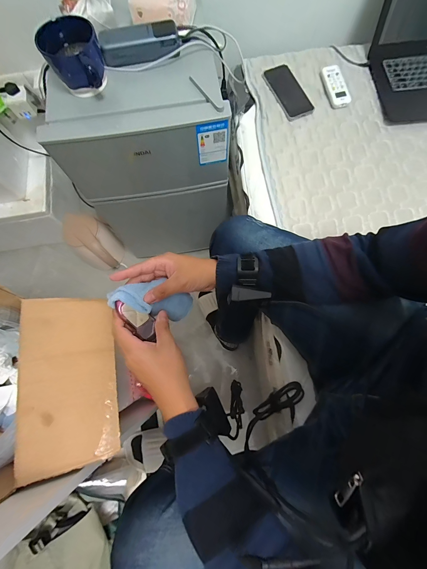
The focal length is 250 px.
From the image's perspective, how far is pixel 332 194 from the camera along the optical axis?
0.622 metres

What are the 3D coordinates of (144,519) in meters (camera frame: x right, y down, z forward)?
(-0.092, 0.313, 0.331)

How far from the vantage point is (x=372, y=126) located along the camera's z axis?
0.660 meters

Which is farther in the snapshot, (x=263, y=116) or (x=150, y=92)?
(x=263, y=116)

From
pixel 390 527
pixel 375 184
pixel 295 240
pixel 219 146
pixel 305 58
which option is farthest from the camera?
pixel 305 58

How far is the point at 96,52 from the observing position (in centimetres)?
47.3

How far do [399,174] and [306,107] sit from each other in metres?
0.297

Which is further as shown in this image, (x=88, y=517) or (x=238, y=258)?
(x=88, y=517)

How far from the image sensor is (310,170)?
630 mm

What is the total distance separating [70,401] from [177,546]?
0.234m

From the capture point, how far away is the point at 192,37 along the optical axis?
52.1 centimetres

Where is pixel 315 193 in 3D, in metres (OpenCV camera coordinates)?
(0.254, -0.227, 0.617)

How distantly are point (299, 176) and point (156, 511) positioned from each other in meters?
0.713

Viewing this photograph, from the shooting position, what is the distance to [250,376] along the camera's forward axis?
0.998m

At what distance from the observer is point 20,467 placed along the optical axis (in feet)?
1.037

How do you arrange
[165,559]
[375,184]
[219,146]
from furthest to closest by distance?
[375,184] → [219,146] → [165,559]

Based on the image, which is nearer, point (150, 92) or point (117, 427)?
point (117, 427)

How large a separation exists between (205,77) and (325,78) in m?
0.366

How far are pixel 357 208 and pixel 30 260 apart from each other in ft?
4.171

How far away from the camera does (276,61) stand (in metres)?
0.700

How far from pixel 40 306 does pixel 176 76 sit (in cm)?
54.7

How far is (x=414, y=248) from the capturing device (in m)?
0.305

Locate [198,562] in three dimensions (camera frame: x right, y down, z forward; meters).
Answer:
(-0.019, 0.341, 0.305)
